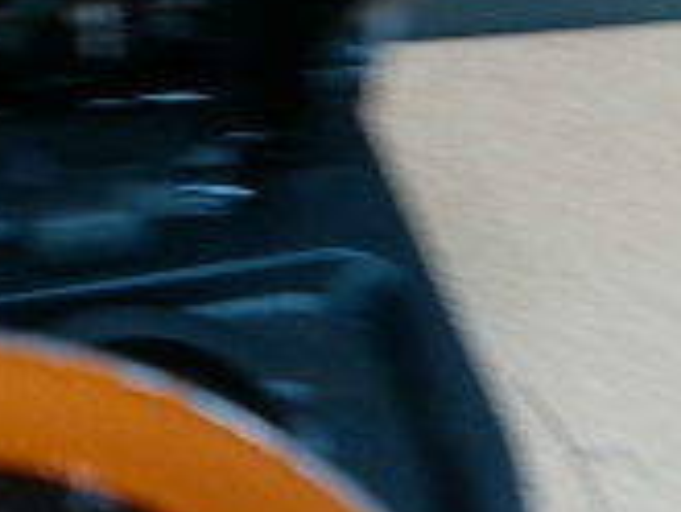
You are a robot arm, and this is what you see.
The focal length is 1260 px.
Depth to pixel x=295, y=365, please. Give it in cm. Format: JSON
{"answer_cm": 21.4}
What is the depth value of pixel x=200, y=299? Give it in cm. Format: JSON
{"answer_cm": 21.4}
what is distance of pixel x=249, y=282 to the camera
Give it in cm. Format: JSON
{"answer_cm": 21.6}
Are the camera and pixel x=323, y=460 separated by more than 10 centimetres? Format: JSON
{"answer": true}
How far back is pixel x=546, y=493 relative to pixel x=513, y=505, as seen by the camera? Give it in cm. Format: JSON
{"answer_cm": 31.6}
